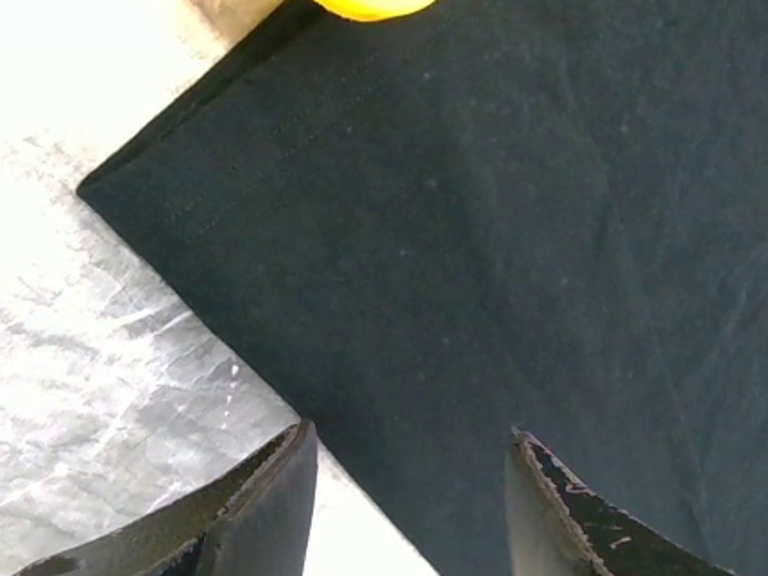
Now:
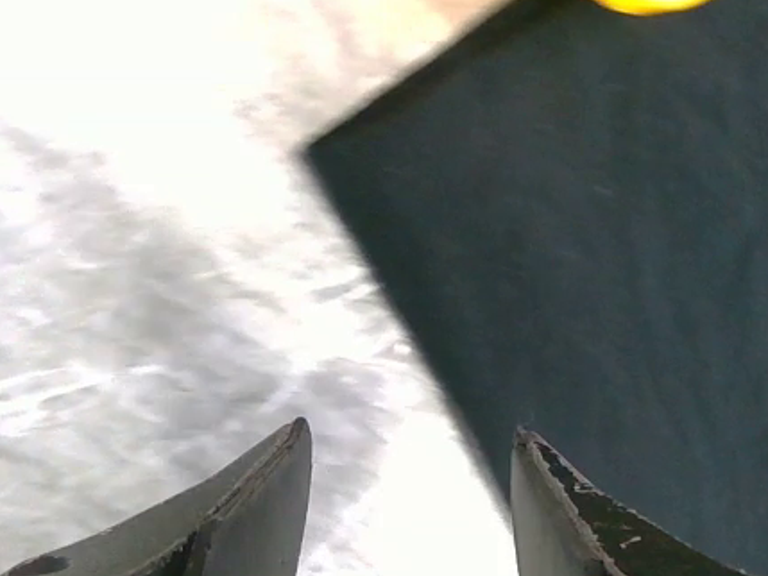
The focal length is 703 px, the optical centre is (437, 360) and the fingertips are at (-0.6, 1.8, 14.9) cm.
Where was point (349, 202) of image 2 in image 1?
[141, 230]
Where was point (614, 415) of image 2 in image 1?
[482, 402]
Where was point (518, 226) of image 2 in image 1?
[334, 232]
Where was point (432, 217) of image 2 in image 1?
[235, 235]
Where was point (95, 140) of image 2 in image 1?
out of view
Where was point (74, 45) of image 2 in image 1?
out of view
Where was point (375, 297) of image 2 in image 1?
[189, 324]
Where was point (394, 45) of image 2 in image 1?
[167, 63]
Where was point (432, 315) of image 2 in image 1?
[256, 333]
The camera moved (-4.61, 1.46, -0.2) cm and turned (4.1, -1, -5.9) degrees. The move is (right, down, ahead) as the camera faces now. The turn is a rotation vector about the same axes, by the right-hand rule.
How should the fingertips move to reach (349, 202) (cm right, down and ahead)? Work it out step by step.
Same point in image 1: (141, 230)
Lens distortion: small
Corrected for the turn = (141, 230) rotated by (-4.1, 1, 5.9) degrees = (171, 254)
Shift in x = 171 - 349 = -178 px
Pixels from centre = 171 - 437 = -266 px
Depth = (focal length × move right - pixels from centre × move ahead) / shift = (703 × (-4.61) - (-266) × (-0.2)) / (-178) = (-3240.83 - 53.2) / (-178) = -3294.03 / (-178) = 18.5 cm
Right of the camera = (x - centre x) × depth / focal length = (349 - 437) × 18.5 / 703 = -2.3 cm
Down from the camera = (y - centre y) × depth / focal length = (202 - 360) × 18.5 / 703 = -4.2 cm
Offset = (right, down, depth) - fingertips = (-2.3, -4.2, 18.5) - (-0.6, 1.8, 14.9) = (-1.7, -6.0, 3.6) cm
Between the fingers? no
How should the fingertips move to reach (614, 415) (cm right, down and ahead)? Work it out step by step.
Same point in image 1: (482, 402)
Lens distortion: small
Corrected for the turn = (482, 402) rotated by (-4.1, 1, 5.9) degrees = (487, 458)
Shift in x = 487 - 614 = -127 px
Pixels from centre = 487 - 437 = 50 px
Depth = (focal length × move right - pixels from centre × move ahead) / shift = (703 × (-4.61) - 50 × (-0.2)) / (-127) = (-3240.83 - (-10)) / (-127) = -3230.83 / (-127) = 25.4 cm
Right of the camera = (x - centre x) × depth / focal length = (614 - 437) × 25.4 / 703 = 6.4 cm
Down from the camera = (y - centre y) × depth / focal length = (415 - 360) × 25.4 / 703 = 2.0 cm
Offset = (right, down, depth) - fingertips = (6.4, 2.0, 25.4) - (-0.6, 1.8, 14.9) = (7.0, 0.2, 10.5) cm
Between the fingers? no
